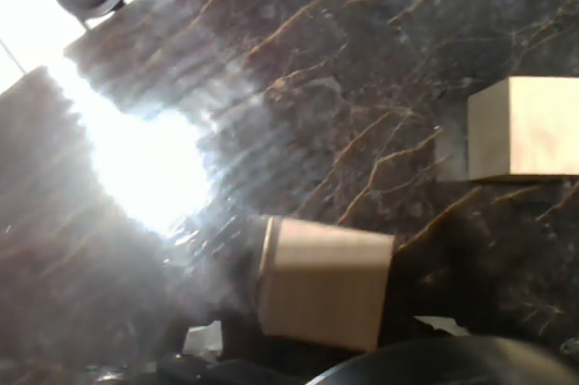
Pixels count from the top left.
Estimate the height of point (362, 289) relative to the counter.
9.7 cm.
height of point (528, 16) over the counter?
0.0 cm.
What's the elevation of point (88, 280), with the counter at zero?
0.0 cm.
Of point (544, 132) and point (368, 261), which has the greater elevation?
Point (368, 261).
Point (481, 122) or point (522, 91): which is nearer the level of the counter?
Point (481, 122).
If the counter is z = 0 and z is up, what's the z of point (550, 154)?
4.9 cm.
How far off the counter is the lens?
33.9 cm.
